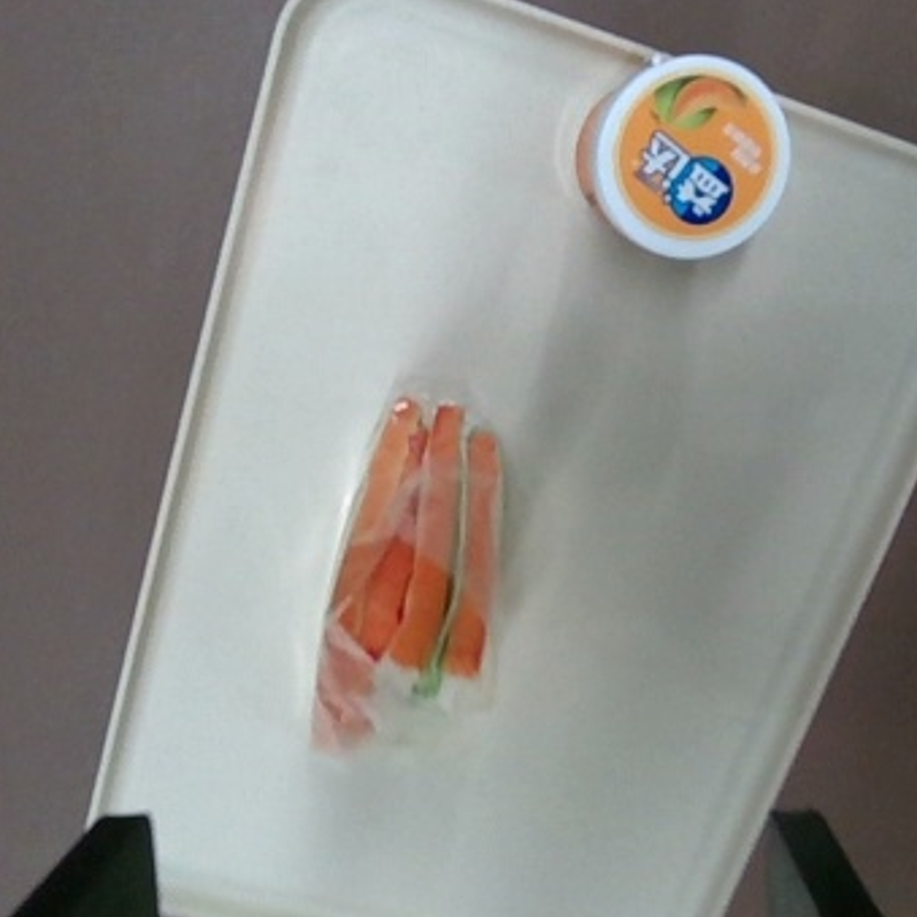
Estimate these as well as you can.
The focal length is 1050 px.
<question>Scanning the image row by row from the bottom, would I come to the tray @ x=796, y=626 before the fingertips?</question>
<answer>no</answer>
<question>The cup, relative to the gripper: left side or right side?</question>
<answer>right</answer>
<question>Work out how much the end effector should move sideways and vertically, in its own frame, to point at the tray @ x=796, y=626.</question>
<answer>right: 11.3 centimetres; down: 4.5 centimetres</answer>
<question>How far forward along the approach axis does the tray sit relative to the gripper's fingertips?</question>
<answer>26.0 centimetres</answer>
